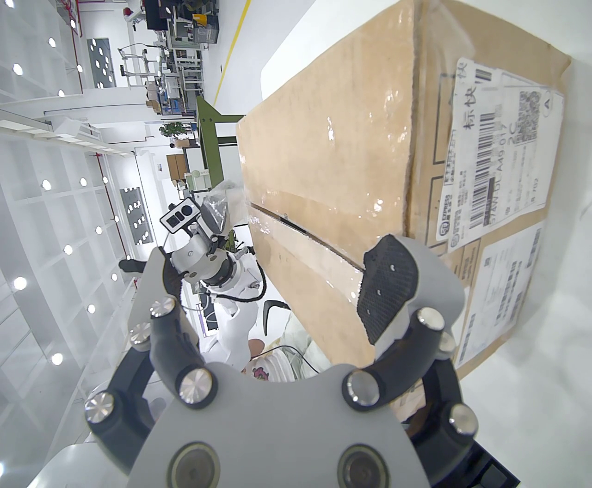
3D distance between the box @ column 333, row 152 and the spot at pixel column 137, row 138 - 7795 millimeters
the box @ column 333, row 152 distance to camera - 123 millimeters
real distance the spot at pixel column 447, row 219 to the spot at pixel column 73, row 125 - 7238 millimeters
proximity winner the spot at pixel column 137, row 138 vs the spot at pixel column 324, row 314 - the spot at pixel column 324, row 314
